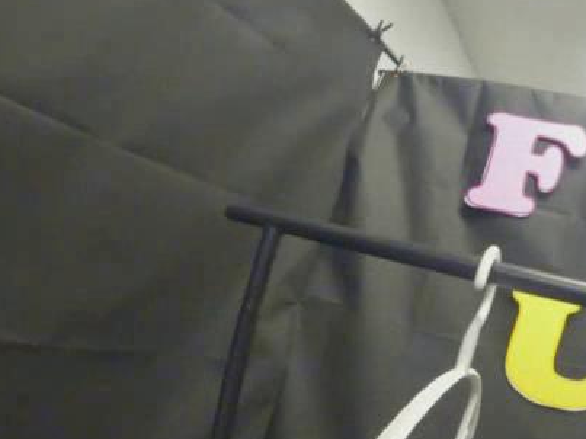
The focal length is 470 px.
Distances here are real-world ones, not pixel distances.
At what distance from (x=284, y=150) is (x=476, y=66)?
2.774 m

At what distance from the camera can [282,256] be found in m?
1.091

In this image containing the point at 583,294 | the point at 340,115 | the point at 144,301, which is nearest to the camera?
the point at 583,294

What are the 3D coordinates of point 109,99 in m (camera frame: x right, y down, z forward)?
(-0.357, -0.256, 0.807)

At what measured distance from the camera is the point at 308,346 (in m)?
1.063

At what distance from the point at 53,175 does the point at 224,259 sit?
44.3cm

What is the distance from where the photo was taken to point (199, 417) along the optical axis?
934 mm

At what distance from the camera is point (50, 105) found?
2.348ft

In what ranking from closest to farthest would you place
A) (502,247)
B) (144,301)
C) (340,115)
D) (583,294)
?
(583,294)
(144,301)
(502,247)
(340,115)

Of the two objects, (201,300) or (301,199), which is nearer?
(201,300)

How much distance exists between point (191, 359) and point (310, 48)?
3.156ft

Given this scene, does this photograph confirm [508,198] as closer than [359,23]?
Yes

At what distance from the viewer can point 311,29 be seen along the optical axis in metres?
1.236

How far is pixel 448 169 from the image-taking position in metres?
1.210

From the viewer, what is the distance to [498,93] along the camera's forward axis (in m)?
1.267

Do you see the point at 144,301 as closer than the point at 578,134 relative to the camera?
Yes

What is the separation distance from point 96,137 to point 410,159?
84.2 cm

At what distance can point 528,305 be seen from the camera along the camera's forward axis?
94.9 cm

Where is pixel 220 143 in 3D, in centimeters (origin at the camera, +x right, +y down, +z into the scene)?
(-16.7, -19.1, 101.6)

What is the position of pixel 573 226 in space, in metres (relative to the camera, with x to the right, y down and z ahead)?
(0.681, 0.008, 0.986)

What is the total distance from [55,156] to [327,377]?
785 millimetres

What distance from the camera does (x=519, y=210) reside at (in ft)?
3.497

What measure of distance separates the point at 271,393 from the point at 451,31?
2.653 meters
